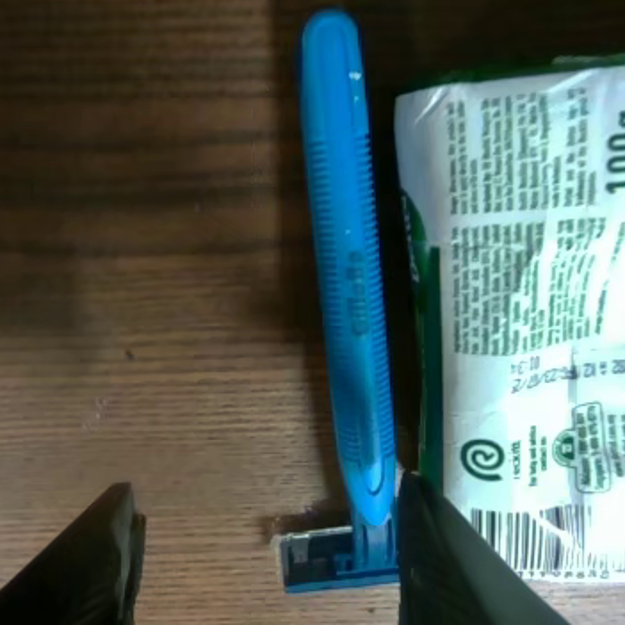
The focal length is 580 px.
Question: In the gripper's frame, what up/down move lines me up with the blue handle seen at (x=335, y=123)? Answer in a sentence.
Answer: The TCP, moving up or down in the gripper's frame to center on the blue handle seen at (x=335, y=123), needs to go 5.9 cm up.

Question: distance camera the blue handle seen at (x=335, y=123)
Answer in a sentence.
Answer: The camera sees the blue handle at a depth of 9.3 cm.

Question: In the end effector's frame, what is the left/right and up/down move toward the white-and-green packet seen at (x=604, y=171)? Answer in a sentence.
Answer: In its own frame, the gripper should go toward the white-and-green packet by 4.9 cm to the right and 5.5 cm up.

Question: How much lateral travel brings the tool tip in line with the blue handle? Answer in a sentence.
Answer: Compared with the fingertips, the blue handle sits off to the side by 1.4 cm to the right.

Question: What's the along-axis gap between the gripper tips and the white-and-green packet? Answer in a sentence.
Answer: Counting only the direction the gripper points, the white-and-green packet is ahead of the jaw tips by 0.7 cm.

